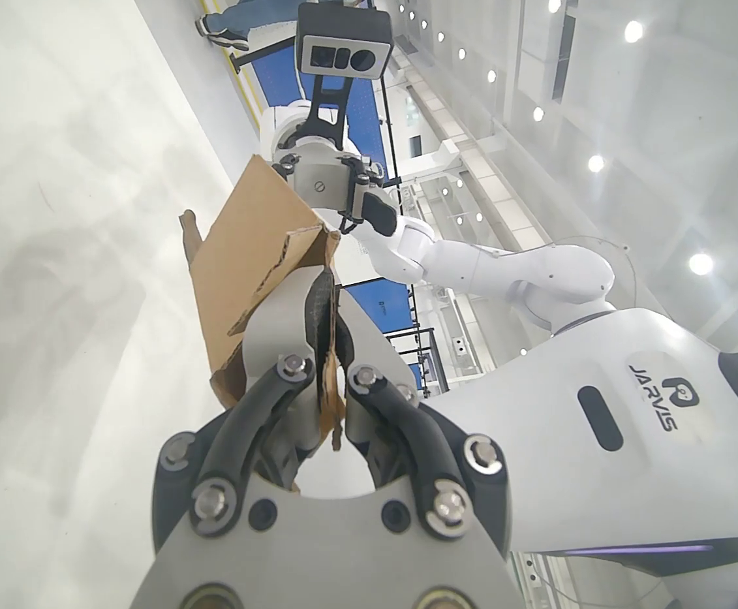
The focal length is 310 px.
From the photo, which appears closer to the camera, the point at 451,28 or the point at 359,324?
the point at 359,324

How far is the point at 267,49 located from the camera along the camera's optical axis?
2231 millimetres

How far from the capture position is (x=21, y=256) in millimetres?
181

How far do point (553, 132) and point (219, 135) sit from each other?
404.9cm

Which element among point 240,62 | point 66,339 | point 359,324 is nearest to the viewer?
point 359,324

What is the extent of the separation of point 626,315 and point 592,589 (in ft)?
17.726

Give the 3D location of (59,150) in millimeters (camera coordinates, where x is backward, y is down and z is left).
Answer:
(-219, -131, 261)

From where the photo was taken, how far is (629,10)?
261.2 cm

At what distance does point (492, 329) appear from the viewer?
16.542ft

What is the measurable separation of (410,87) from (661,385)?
6836 mm

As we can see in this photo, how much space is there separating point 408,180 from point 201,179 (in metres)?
5.811

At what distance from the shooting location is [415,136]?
5.747 meters

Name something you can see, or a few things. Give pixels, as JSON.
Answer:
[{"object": "carton", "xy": [246, 252]}]

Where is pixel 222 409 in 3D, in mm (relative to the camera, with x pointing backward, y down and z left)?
(-405, 143, 197)

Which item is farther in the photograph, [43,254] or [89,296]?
[89,296]

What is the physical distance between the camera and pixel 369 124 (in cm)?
287.5

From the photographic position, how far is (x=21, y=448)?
0.160m

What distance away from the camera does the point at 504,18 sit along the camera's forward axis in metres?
3.912
